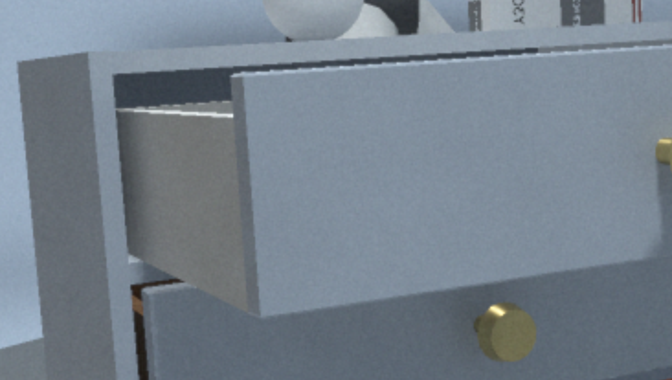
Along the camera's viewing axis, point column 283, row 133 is 375 millimeters out.
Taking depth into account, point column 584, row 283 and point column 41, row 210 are 285 millimeters apart.
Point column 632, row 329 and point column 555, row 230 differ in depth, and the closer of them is point column 555, row 230.
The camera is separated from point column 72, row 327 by 596 millimeters.
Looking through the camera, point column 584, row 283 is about 593 millimeters away.
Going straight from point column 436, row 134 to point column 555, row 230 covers 58 millimeters.
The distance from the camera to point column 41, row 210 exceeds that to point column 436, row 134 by 247 millimeters.
